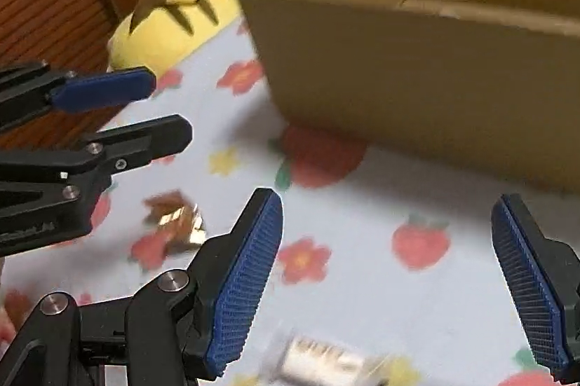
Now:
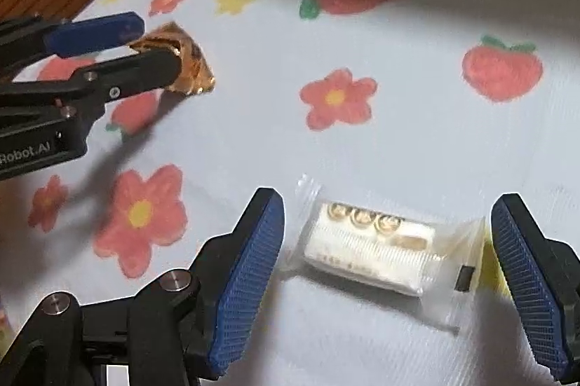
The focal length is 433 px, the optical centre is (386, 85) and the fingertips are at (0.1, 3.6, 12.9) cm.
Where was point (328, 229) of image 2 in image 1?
[297, 355]
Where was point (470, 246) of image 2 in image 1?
[384, 369]
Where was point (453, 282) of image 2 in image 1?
out of view
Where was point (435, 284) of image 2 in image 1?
out of view
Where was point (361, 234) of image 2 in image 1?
[317, 359]
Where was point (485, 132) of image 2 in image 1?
[402, 293]
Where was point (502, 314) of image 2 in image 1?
out of view
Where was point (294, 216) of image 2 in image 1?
[275, 345]
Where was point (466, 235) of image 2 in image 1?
[383, 362]
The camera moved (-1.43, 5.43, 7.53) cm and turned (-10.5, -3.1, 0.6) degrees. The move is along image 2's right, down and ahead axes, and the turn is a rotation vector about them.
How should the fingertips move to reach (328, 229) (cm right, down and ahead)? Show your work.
Same point in image 1: (297, 355)
Lens distortion: too large to triangulate
Depth by eye ~ 12.9 cm
Right of the camera ~ -1.8 cm
Down from the camera ~ 4.5 cm
From the fingertips = (right, down, depth) - fingertips = (-1.8, 4.5, 12.9) - (0.1, 3.6, 12.9) = (-1.9, 0.9, 0.0) cm
Between the fingers? yes
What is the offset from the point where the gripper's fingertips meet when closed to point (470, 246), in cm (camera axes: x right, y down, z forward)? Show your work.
Same point in image 1: (384, 369)
Lens distortion: too large to triangulate
Depth by eye ~ 12.2 cm
Right of the camera ~ 2.5 cm
Down from the camera ~ 4.9 cm
From the fingertips = (right, down, depth) - fingertips = (2.5, 4.9, 12.2) - (0.1, 3.6, 12.9) = (2.4, 1.3, -0.7) cm
Between the fingers? maybe
